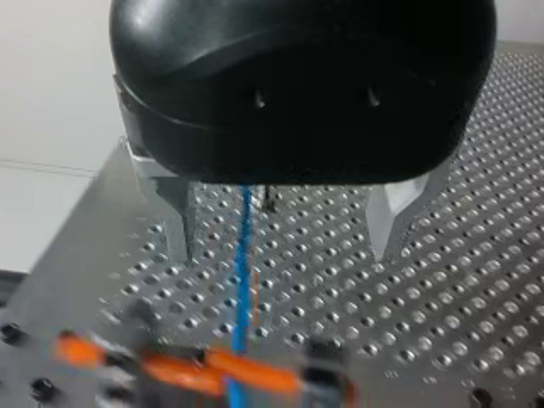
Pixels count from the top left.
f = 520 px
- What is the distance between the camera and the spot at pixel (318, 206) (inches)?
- About 16 in
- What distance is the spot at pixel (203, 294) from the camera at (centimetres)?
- About 30 cm
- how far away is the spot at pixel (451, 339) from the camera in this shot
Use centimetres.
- About 30 cm
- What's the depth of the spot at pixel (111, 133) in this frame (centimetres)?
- About 149 cm
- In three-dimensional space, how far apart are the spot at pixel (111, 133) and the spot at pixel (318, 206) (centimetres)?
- About 122 cm
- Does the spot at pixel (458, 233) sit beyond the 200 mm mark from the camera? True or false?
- True
